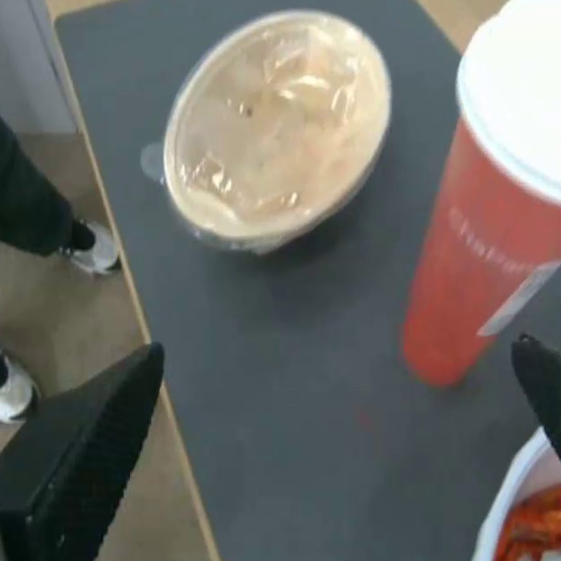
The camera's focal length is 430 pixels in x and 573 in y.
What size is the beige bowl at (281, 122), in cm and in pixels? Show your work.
Real span ≈ 19.9 cm
Edge pixels: (172, 201), (380, 53)
Span in pixels = √((380 - 172)² + (201 - 53)²) = 255 px
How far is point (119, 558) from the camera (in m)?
1.018
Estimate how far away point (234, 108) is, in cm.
37.9
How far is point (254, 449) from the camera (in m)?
0.304
